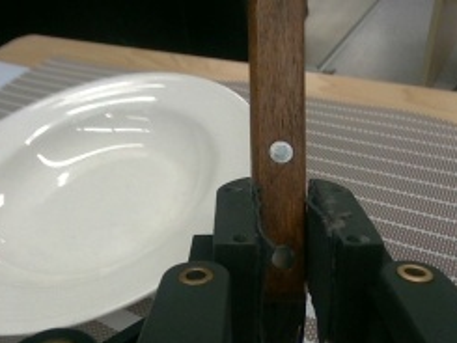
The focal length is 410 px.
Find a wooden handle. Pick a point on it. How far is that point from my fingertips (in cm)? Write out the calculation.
Where the fingertips would meet: pixel (283, 247), depth ~ 11.2 cm
Wooden handle: pixel (286, 181), depth ~ 9.4 cm
Ahead = object depth - fingertip depth = 9.4 - 11.2 = -1.8 cm
Right of the fingertips ~ -0.1 cm
Down from the fingertips ~ -1.6 cm
Distance = sqrt(ahead**2 + right**2 + down**2) = sqrt((-1.8)**2 + (-0.1)**2 + (-1.6)**2) = 2.4 cm
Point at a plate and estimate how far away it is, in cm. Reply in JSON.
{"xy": [55, 217], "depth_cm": 26.0}
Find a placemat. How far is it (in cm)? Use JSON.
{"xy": [418, 164], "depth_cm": 25.5}
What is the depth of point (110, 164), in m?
0.28
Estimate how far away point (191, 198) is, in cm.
24.2
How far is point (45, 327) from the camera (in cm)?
16.7
